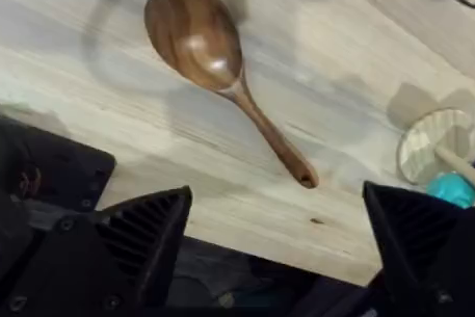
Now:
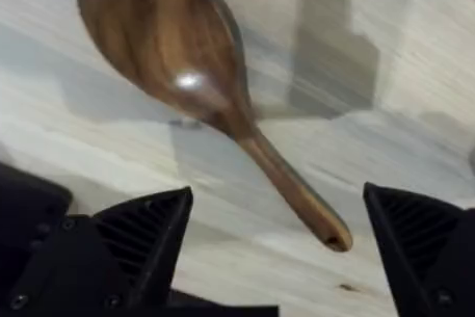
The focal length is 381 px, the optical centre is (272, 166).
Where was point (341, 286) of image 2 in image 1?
[311, 220]
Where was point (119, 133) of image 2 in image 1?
[155, 108]
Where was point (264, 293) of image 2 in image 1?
[257, 233]
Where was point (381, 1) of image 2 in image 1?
[326, 12]
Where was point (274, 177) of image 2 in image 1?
[265, 132]
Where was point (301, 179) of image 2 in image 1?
[281, 135]
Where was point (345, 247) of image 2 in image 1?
[314, 184]
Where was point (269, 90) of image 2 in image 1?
[257, 71]
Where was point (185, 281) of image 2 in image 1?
[198, 229]
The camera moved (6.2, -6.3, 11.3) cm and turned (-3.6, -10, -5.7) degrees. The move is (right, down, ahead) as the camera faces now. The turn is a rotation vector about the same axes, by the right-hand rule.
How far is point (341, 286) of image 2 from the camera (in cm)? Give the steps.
Same point in image 1: (311, 220)
Lens distortion: small
Corrected for the turn = (311, 220) rotated by (3.6, 10, 5.7) degrees = (375, 204)
Parallax in y = 204 - 286 = -82 px
Pixels from centre = 204 - 166 = 38 px
Depth = (focal length * move down - pixels from centre * move ahead) / parallax = (381 * (-6.3) - 38 * 11.3) / (-82) = (-2400.3 - 429.4) / (-82) = -2829.7 / (-82) = 34.5 cm
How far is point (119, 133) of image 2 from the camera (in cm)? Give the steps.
Same point in image 1: (155, 108)
Lens distortion: small
Corrected for the turn = (155, 108) rotated by (3.6, 10, 5.7) degrees = (231, 78)
Parallax in x = 231 - 119 = 112 px
Pixels from centre = 231 - 272 = -41 px
Depth = (focal length * move right - pixels from centre * move ahead) / parallax = (381 * 6.2 - (-41) * 11.3) / 112 = (2362.2 - (-463.3)) / 112 = 2825.5 / 112 = 25.2 cm
